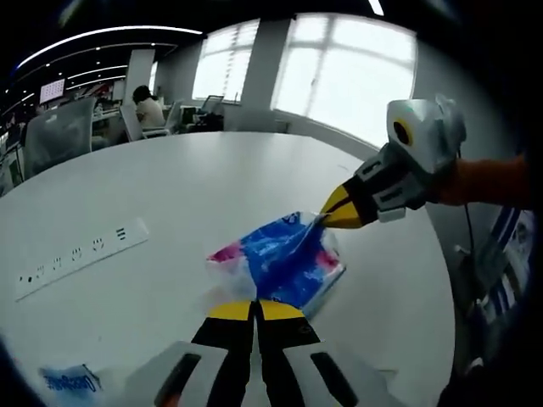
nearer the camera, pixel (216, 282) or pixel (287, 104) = pixel (216, 282)
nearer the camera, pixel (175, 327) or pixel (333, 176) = pixel (175, 327)
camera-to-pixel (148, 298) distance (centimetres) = 16.0
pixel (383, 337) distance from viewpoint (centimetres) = 16.4
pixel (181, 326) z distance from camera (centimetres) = 14.7
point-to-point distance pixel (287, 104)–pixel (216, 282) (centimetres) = 258.1
